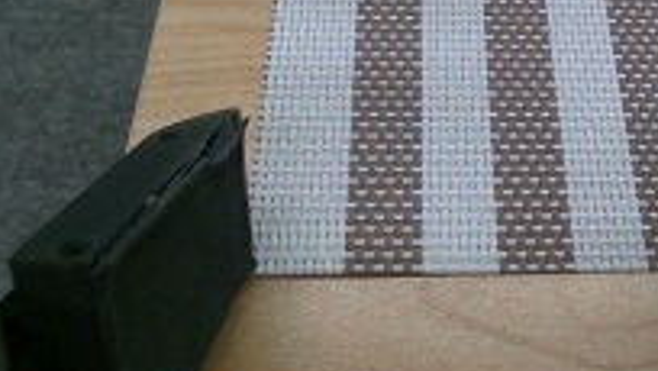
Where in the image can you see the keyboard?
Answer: Not found.
